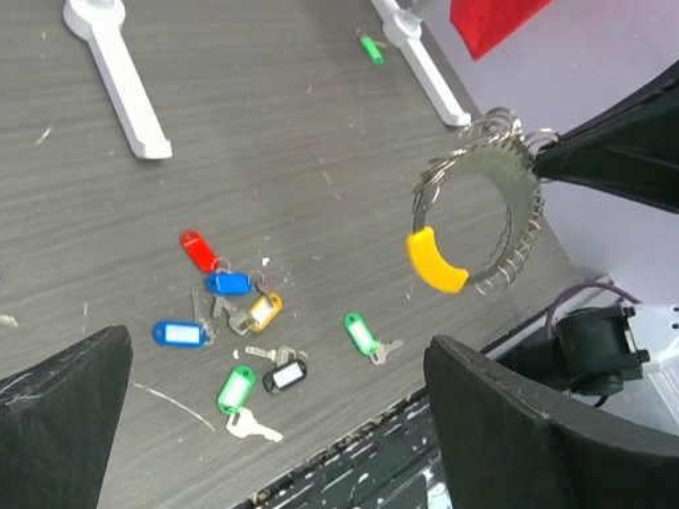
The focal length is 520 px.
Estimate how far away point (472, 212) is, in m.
0.73
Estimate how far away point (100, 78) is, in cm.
53.0
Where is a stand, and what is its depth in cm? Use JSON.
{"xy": [93, 13], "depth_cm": 51.9}
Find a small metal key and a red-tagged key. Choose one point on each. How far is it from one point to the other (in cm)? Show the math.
Small metal key: at (240, 424), depth ≈ 45.5 cm
Red-tagged key: at (194, 243), depth ≈ 50.1 cm
Difference across the image ≈ 16.9 cm
Depth difference = 50.1 − 45.5 = 4.6 cm
Distance = √(difference across the image² + depth difference²) = √(16.9² + 4.6²) = 17.5 cm
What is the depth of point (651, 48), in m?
0.69
